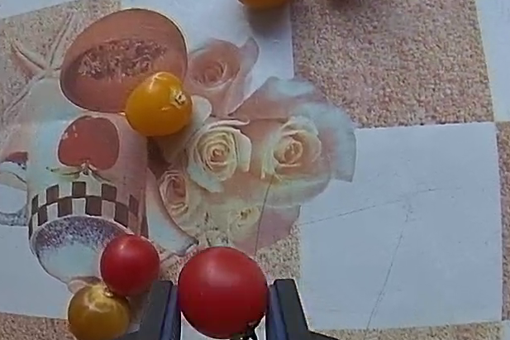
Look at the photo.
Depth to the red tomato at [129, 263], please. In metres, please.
Roughly 0.16 metres
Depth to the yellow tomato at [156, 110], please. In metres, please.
Roughly 0.16 metres
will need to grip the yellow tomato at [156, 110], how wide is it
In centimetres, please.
Roughly 2 centimetres
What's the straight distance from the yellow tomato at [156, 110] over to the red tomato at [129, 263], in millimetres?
Roughly 50 millimetres
